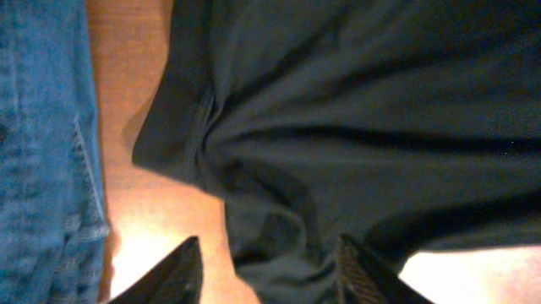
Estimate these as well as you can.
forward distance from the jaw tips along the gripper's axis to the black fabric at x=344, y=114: 20.6 centimeters
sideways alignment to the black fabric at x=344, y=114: Right by 7.7 centimeters
